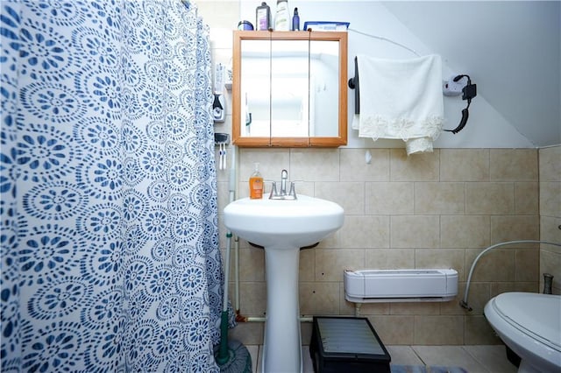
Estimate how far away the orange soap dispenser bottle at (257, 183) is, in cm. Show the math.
Edges: (256, 163), (256, 199)
Actual size ≈ 18.2 cm
Apparent size = 199 − 163 = 36 px
Focal length ≈ 200 px
Distance from the camera = focal length × actual size / apparent size = 200 × 18.2 / 36 = 101.1 cm
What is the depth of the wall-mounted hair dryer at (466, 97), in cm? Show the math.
Edges: (465, 74), (455, 134)
Actual size ≈ 32.5 cm
Apparent size = √((465 − 455)² + (134 − 74)²) = 61 px
Distance from the camera = focal length × actual size / apparent size = 200 × 32.5 / 61 = 106.6 cm
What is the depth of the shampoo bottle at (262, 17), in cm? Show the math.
Edges: (263, 1), (263, 30)
Actual size ≈ 14.8 cm
Apparent size = 30 − 1 = 29 px
Distance from the camera = focal length × actual size / apparent size = 200 × 14.8 / 29 = 102.1 cm
